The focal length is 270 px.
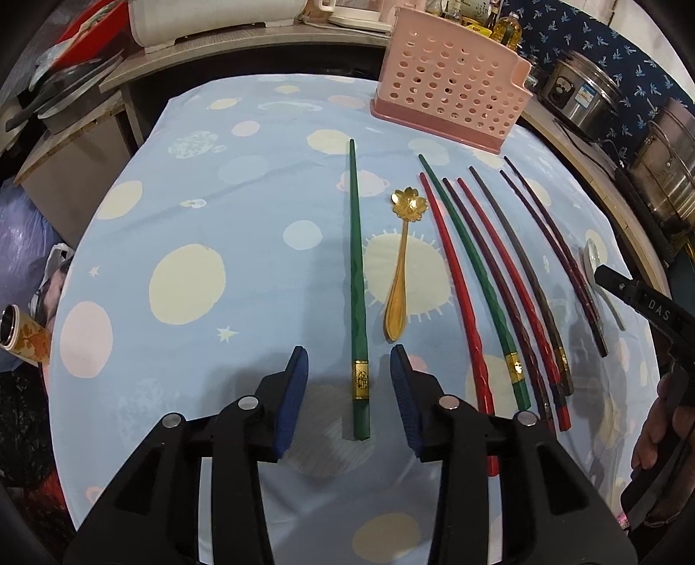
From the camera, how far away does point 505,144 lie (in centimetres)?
32.2

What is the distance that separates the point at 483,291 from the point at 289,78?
1.299 ft

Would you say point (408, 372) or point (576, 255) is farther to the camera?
point (576, 255)

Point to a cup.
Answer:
(18, 335)

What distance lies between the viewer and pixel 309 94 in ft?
0.931

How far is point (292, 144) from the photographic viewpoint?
217 millimetres

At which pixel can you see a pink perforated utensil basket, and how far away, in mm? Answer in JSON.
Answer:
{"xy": [452, 104], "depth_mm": 245}

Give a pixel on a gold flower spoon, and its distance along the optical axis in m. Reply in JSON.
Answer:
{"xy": [402, 261], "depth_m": 0.171}

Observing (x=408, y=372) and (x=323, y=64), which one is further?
(x=323, y=64)

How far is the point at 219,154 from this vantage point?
19.8 cm

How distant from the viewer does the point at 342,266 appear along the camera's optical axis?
161 millimetres

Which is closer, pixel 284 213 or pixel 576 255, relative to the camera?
pixel 284 213

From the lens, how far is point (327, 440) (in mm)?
112

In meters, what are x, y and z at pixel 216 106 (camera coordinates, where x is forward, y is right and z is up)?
(0.247, -0.161, 0.215)

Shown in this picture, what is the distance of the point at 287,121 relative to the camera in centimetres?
23.9

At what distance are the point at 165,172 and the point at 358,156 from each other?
175mm

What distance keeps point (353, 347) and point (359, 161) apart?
0.161 metres

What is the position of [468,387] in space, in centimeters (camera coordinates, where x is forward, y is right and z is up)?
(13.5, 7.0, -6.1)

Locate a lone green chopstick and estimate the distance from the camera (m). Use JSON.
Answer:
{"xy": [357, 278], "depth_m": 0.158}

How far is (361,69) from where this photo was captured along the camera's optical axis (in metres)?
0.557

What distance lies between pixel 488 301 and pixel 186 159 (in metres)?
0.274
